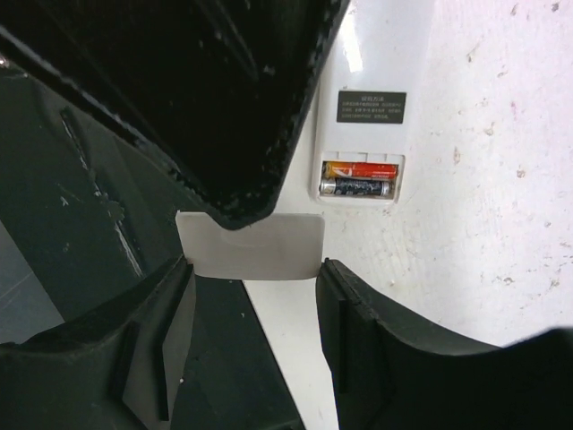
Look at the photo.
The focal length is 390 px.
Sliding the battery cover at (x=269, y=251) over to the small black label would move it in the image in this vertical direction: up.
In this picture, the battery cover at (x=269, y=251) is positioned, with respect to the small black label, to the left.
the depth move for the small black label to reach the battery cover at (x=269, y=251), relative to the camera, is closer
